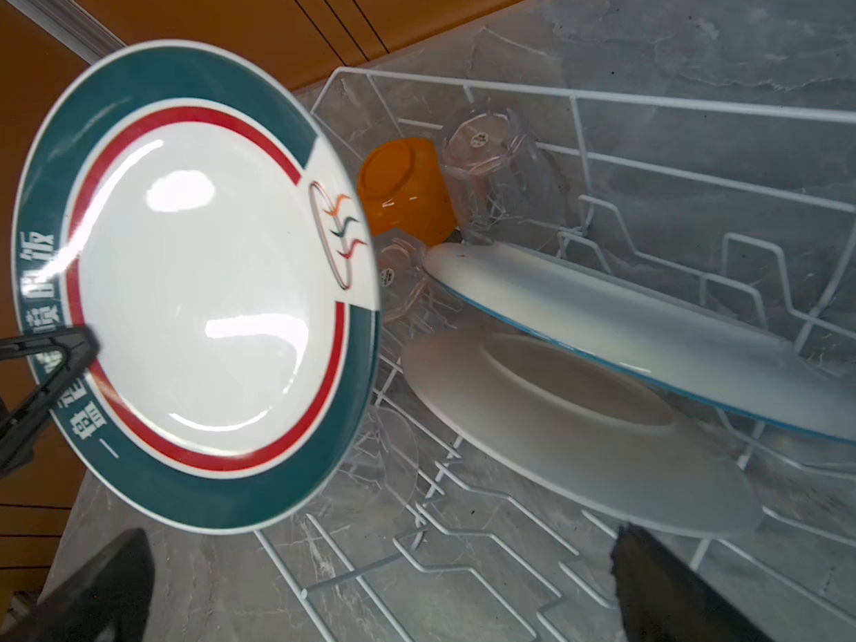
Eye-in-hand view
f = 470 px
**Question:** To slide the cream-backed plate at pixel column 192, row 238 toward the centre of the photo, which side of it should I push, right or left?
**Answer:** Left.

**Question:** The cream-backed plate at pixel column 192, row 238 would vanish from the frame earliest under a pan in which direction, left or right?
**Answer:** Right.

